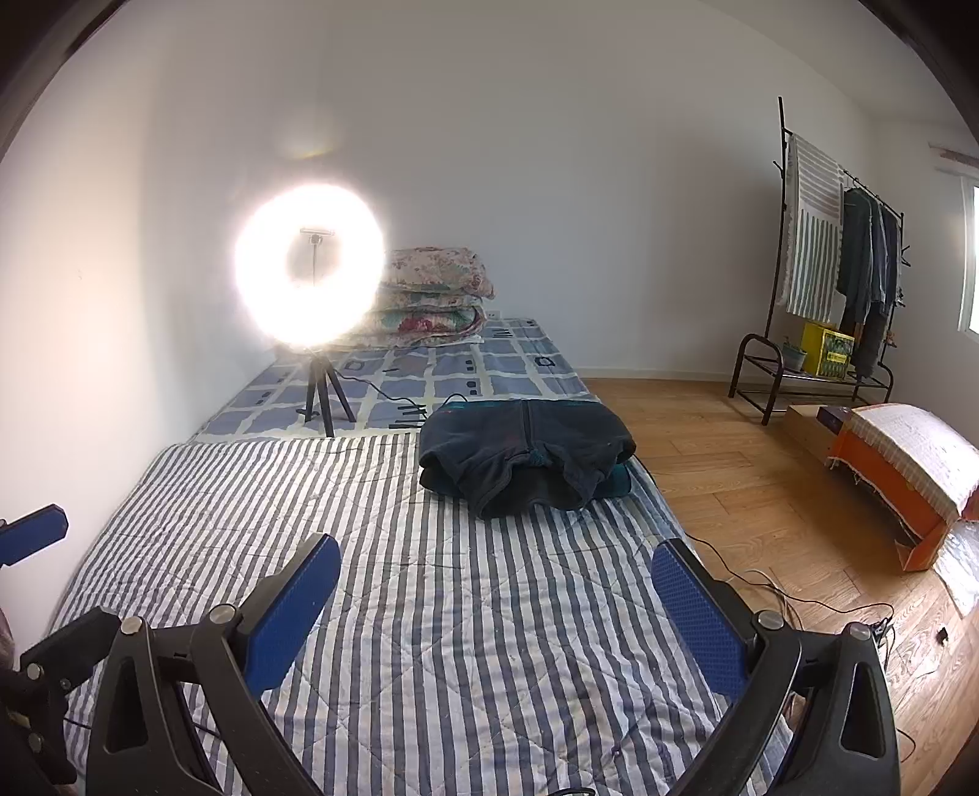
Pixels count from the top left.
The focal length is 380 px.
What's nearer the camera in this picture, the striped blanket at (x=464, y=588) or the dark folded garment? the striped blanket
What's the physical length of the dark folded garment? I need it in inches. 13.7 inches
